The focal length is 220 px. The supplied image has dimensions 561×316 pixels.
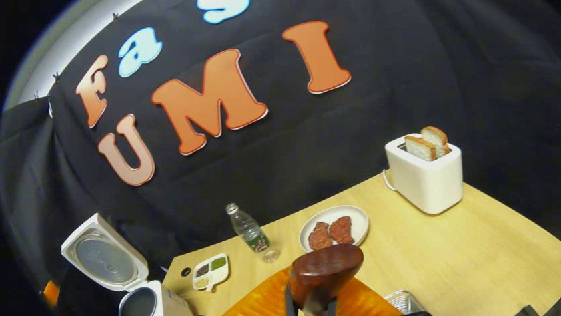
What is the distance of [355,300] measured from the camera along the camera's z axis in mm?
82

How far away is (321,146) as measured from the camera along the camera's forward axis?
2.542 feet

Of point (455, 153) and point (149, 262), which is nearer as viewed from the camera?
point (455, 153)

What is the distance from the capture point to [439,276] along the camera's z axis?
25.9cm

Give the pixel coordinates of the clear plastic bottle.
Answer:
[253,237]

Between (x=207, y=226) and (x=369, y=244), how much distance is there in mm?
677

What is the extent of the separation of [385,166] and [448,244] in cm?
52.4

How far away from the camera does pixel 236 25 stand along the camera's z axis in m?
0.636

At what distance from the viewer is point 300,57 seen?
0.682 m

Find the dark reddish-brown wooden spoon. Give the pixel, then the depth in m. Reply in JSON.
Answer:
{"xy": [323, 270], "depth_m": 0.078}

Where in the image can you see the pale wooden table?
[479,260]

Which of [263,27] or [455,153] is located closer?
[455,153]

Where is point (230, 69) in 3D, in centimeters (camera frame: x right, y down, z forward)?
(-18.3, -35.0, 68.2)

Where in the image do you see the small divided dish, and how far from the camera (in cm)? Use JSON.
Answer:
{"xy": [211, 269], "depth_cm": 62.6}

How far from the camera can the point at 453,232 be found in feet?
1.084

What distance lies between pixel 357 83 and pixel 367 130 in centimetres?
21.0

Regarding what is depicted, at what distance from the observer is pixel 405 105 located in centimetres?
72.4

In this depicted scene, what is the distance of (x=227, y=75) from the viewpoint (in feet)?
2.253

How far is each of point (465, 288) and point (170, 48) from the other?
1.144m

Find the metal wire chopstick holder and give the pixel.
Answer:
[402,302]

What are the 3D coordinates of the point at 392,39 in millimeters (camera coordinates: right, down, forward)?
(422, -551, 645)

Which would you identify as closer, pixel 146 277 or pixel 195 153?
pixel 146 277
